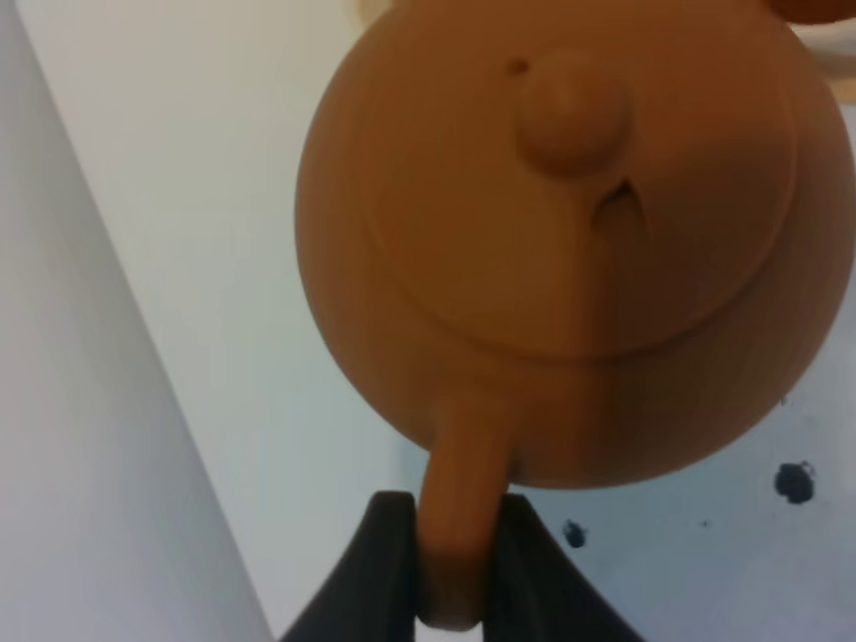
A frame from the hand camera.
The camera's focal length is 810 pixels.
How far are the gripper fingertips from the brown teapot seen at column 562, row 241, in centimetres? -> 4.8cm
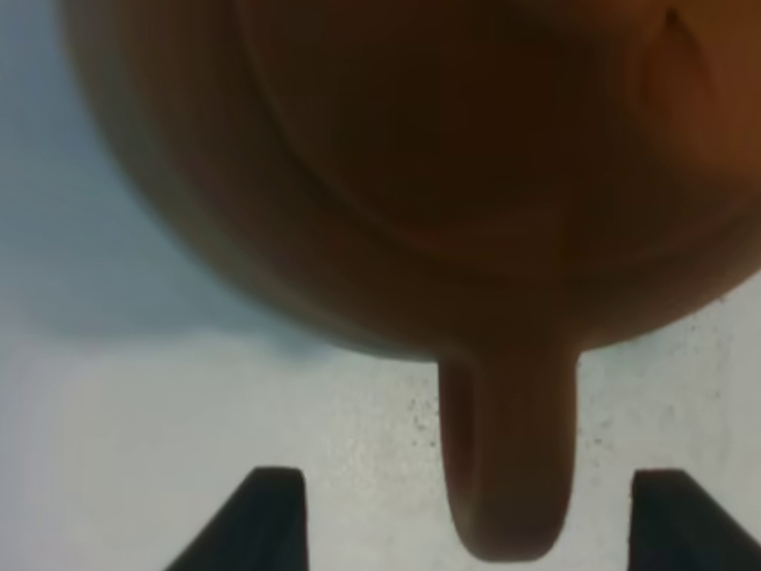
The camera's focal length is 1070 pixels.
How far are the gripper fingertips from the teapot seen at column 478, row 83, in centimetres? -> 5.7cm
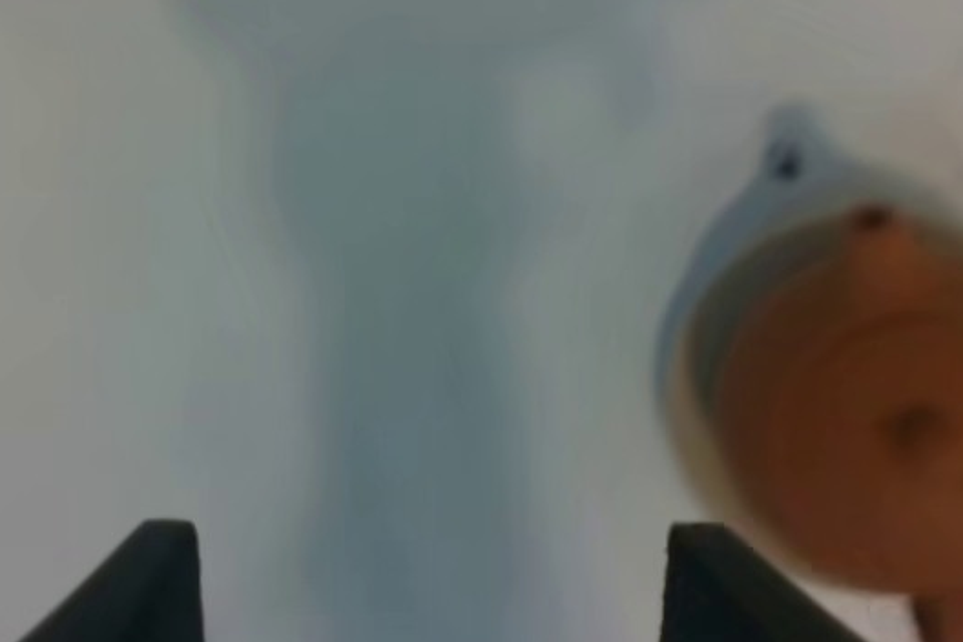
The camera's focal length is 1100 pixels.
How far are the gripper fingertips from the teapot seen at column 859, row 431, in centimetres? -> 15.8cm
